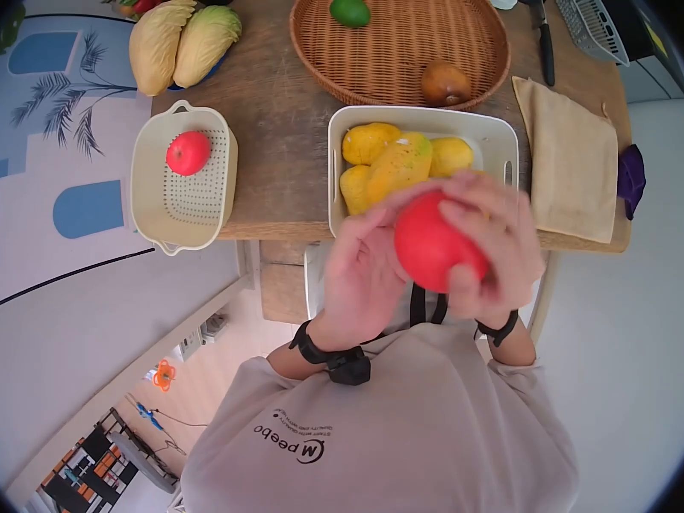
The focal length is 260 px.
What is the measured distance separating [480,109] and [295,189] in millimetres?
337

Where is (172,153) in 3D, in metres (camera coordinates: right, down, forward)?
(-0.279, -0.173, 0.346)

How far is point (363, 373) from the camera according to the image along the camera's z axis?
26.1 cm

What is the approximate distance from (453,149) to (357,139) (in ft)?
0.413

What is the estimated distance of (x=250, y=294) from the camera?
4.356 ft

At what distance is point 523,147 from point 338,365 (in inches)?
17.55

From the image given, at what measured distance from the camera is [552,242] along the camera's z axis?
1.253 ft

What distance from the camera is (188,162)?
1.179ft

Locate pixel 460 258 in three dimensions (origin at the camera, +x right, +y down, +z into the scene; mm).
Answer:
(81, 1, 167)

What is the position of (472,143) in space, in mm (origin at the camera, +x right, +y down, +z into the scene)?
(206, -176, 349)

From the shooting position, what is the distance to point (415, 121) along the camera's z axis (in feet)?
1.087

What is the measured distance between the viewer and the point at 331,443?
0.209 metres

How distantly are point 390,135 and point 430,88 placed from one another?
0.301ft

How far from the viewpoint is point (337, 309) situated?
218 mm

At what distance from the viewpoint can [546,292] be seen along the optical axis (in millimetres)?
1179

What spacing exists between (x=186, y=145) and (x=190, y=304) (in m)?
0.645

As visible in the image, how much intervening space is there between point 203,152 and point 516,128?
1.729 ft

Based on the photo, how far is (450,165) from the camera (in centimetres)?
30.2
